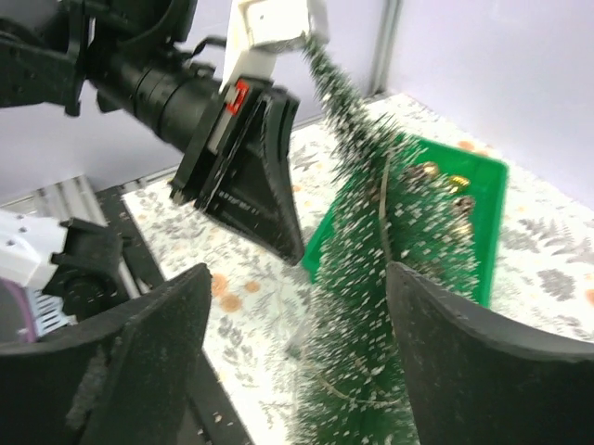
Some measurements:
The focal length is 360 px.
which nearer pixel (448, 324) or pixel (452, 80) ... Pixel (448, 324).
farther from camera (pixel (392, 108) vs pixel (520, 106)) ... Pixel (392, 108).
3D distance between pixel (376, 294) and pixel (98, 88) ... 0.245 m.
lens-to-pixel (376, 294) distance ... 0.184 m.
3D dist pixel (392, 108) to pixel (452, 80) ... 0.145 m.
